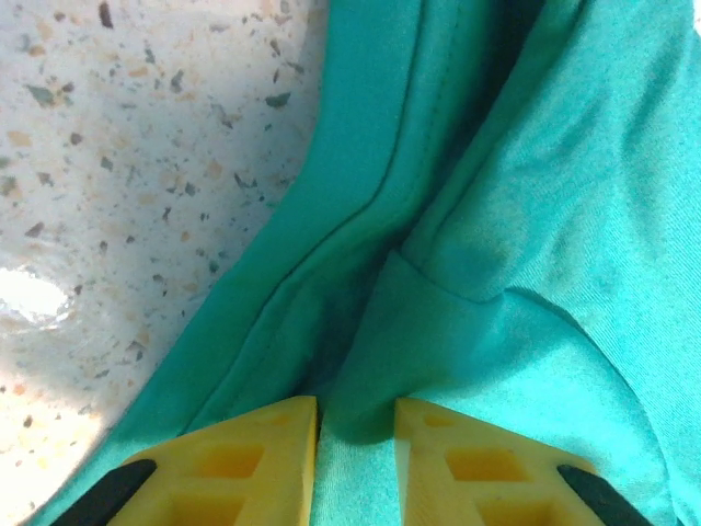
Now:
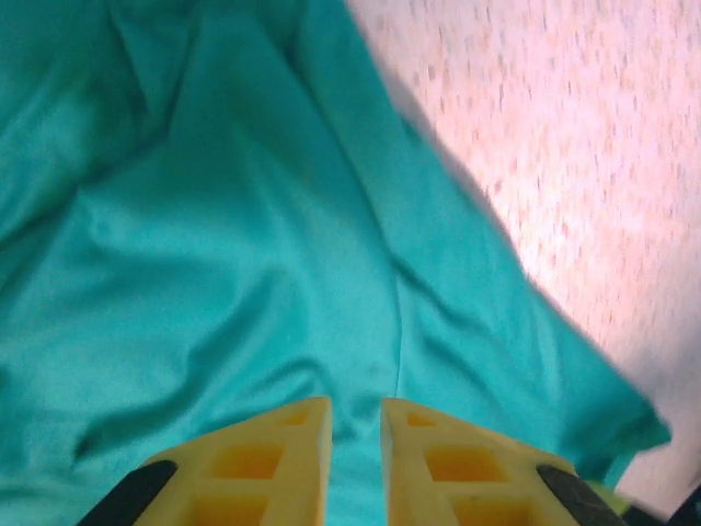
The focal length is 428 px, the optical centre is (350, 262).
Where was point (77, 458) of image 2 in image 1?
out of view
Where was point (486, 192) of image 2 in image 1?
out of view
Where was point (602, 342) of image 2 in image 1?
out of view
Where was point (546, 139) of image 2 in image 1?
out of view
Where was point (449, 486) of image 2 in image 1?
on the gripper
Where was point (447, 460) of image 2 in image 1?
on the gripper
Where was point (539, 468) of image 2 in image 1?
on the gripper
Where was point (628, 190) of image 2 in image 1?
out of view
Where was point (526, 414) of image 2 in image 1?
out of view
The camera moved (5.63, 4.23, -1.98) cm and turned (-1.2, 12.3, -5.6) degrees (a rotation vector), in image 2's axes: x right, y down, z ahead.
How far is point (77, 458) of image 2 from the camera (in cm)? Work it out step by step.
Match in image 1: out of view, so can't triangulate
Depth ≈ 15.1 cm
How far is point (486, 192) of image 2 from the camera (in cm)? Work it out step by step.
Match in image 1: out of view, so can't triangulate
Depth ≈ 19.3 cm
